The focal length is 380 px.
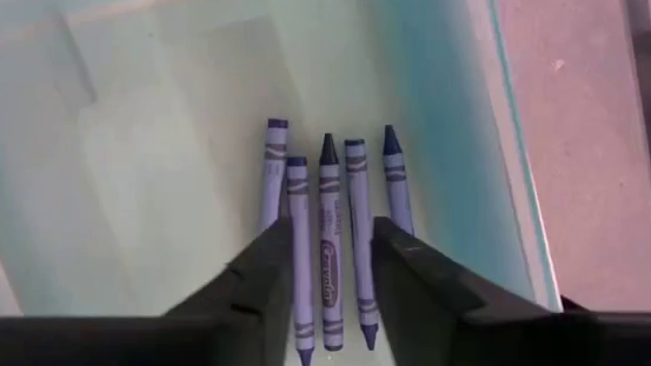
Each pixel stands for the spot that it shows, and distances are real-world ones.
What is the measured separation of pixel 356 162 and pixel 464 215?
58mm

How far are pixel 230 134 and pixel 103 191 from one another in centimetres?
5.5

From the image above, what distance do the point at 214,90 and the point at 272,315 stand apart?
0.366ft

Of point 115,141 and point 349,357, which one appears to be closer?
point 115,141

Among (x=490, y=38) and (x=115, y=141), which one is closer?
(x=115, y=141)

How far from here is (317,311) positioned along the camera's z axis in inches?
6.70

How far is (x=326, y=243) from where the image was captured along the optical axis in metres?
0.160

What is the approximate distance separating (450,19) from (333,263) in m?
0.115

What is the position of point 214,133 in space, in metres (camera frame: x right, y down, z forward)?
(-0.045, -0.020, 0.153)

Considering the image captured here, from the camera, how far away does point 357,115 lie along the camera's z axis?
0.532ft

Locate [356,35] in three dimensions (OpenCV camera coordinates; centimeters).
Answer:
(1.3, -6.2, 15.9)

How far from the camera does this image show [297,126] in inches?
6.22

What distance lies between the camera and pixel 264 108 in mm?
155

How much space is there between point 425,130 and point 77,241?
0.151 meters

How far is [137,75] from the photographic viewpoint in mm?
144

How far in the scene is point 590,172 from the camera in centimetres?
20.5

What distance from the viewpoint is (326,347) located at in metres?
0.166

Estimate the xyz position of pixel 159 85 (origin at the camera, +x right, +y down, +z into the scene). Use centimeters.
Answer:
(-6.6, -3.9, 14.6)

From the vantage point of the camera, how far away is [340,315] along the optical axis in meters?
0.165

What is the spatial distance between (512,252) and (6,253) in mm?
216
